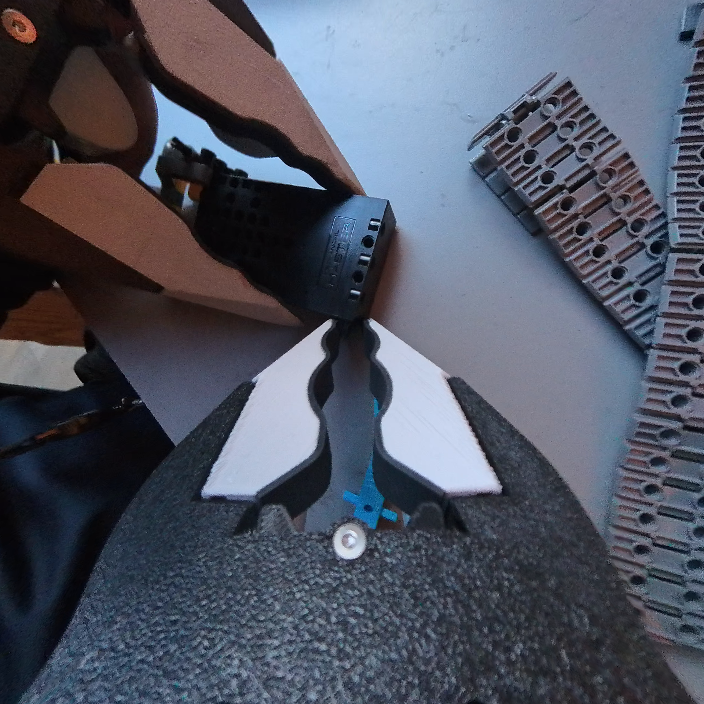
Q: Depth of the point at (442, 498) from the viewer? Give it in mm.
A: The point at (442, 498) sits 63 mm from the camera.
Q: Looking at this photo, what's the depth of the point at (420, 154)? Give it in mm.
A: In camera coordinates, the point at (420, 154) has a depth of 154 mm.
Q: What's the distance between the point at (26, 110) and the point at (442, 498)? Give it in mm.
A: The real-world distance between the point at (26, 110) and the point at (442, 498) is approximately 144 mm.
